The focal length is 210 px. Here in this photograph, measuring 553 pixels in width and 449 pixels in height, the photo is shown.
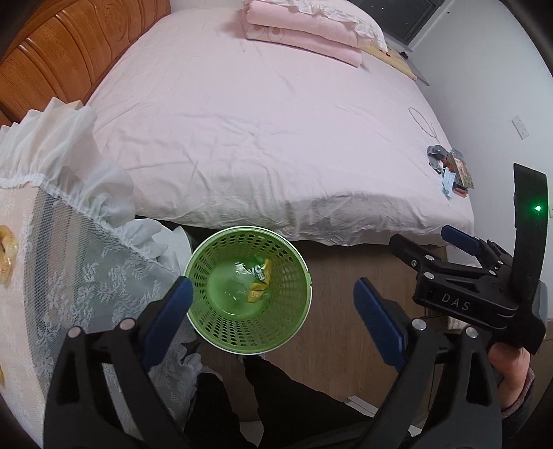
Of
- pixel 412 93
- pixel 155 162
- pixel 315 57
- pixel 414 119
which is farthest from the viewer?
pixel 412 93

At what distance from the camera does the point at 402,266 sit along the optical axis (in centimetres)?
116.6

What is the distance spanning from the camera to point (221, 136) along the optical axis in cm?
52.7

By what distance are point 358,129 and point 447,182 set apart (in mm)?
566

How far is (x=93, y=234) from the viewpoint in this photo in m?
0.185

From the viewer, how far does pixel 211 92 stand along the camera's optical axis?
0.572 metres

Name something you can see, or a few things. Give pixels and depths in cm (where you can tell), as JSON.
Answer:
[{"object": "wrapper", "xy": [259, 279], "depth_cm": 66.8}, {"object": "bin", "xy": [300, 276], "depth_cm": 46.5}, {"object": "lace-covered stand", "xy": [69, 262]}]

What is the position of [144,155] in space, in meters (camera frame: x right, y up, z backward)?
(-0.331, 0.179, -0.459)

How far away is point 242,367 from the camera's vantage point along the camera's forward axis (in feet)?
2.670

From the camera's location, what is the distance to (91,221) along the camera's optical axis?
17.8 centimetres

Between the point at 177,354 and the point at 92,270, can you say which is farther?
the point at 177,354

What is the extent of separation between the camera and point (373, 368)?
94.7cm

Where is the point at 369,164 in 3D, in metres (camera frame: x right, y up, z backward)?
(0.318, 0.197, -0.626)

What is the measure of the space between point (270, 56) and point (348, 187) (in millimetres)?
680

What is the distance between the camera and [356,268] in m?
1.079

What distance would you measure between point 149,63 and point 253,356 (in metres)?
1.309

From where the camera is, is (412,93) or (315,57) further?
(412,93)

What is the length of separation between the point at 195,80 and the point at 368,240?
0.897 m
